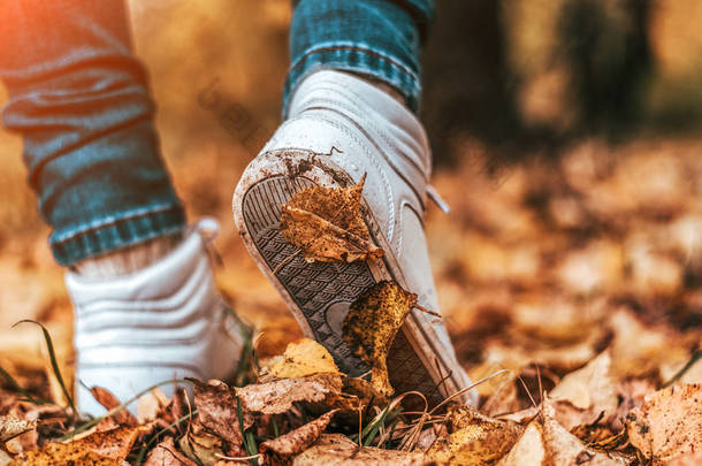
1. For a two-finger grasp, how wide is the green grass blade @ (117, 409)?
0.4 centimeters.
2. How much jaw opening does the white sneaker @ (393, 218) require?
11.9 centimeters.
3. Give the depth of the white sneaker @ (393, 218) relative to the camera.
53.2 centimeters.
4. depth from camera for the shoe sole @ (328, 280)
51.5 centimeters.
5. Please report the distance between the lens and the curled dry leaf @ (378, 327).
51.9 centimeters.
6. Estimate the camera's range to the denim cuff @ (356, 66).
56.8 centimeters.
